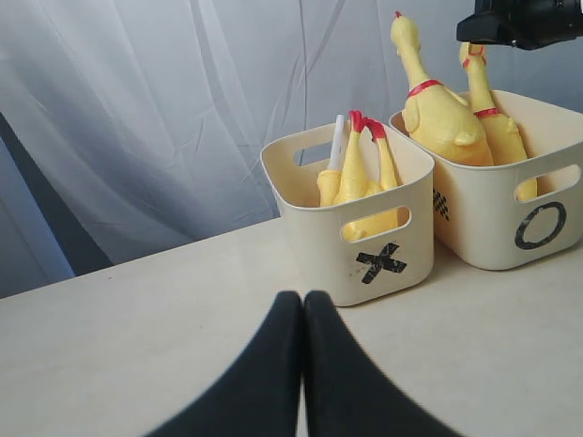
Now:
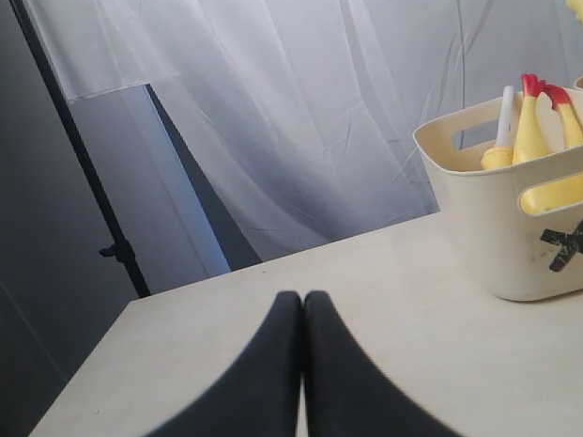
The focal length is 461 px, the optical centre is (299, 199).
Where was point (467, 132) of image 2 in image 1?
[306, 151]
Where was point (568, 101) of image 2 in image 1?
[384, 136]
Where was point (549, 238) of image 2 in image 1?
[362, 259]
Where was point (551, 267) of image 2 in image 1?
[363, 280]
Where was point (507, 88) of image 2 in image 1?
[339, 116]
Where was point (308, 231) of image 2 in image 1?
[158, 225]
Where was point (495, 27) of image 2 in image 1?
[332, 53]
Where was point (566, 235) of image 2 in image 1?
[374, 256]
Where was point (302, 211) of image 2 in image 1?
[151, 206]
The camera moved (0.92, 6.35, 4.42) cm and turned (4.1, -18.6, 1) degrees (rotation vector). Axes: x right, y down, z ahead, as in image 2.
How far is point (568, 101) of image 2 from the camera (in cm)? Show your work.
Same point in image 1: (384, 136)
Lens distortion: small
With the camera's turn undone = (384, 136) rotated by (-4.1, 18.6, -1) degrees = (553, 161)
Parallax in y = 161 − 101 = 60 px
Pixels from centre = 161 − 199 = -38 px
Depth = (focal length × move down − pixels from centre × move ahead) / parallax = (461 × 6.35 − (-38) × 4.42) / 60 = (2927.35 − (-167.96)) / 60 = 3095.31 / 60 = 51.6 cm
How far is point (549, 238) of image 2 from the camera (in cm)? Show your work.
Same point in image 1: (362, 259)
Lens distortion: small
With the camera's turn undone = (362, 259) rotated by (-4.1, 18.6, -1) degrees = (531, 299)
Parallax in y = 299 − 238 = 61 px
Pixels from centre = 299 − 199 = 100 px
Depth = (focal length × move down − pixels from centre × move ahead) / parallax = (461 × 6.35 − 100 × 4.42) / 61 = (2927.35 − 442) / 61 = 2485.35 / 61 = 40.7 cm
